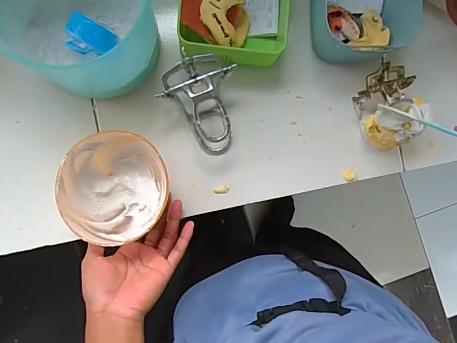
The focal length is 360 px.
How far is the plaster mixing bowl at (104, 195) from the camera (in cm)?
42.5
